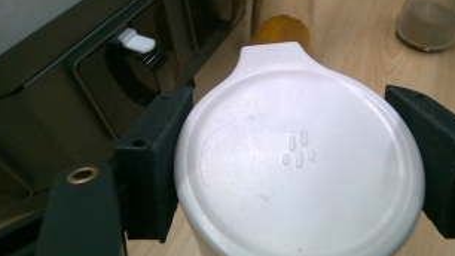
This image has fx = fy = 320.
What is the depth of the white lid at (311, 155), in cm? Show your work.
Physical span ~ 6.3 cm
Opposite edges: (176, 155), (418, 155)
Span in the image = 418 - 176 = 242 px
Depth = focal length * physical span / span in the image = 320 * 6.3 / 242 = 8.3 cm
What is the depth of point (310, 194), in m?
0.077
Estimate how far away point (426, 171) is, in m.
0.084
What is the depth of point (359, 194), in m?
0.077
